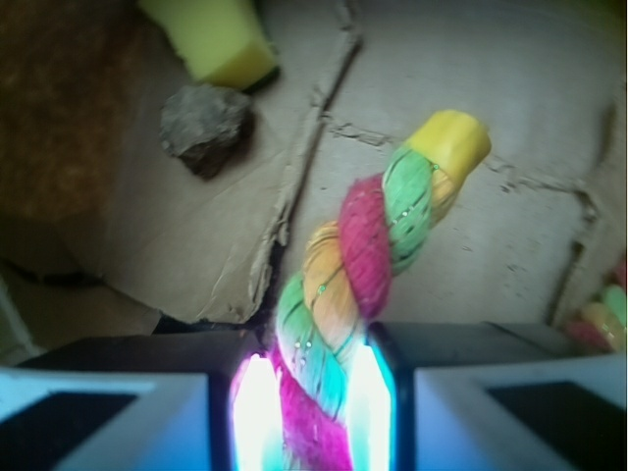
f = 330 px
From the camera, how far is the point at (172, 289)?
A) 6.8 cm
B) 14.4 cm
B) 14.4 cm
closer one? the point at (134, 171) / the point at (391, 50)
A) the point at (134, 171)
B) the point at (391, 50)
B) the point at (391, 50)
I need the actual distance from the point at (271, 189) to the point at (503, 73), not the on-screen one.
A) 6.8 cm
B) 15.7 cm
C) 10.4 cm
C) 10.4 cm
